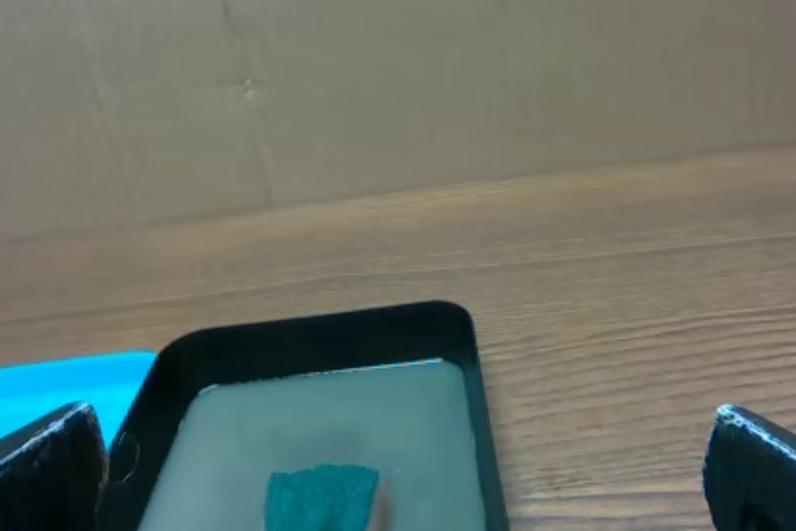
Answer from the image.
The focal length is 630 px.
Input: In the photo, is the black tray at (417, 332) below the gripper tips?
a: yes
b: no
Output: b
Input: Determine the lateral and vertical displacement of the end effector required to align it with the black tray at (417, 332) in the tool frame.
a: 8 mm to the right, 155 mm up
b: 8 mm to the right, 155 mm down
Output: b
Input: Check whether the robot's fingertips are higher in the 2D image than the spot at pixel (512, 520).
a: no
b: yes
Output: b
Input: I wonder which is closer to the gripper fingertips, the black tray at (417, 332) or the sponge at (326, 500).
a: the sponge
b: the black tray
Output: a
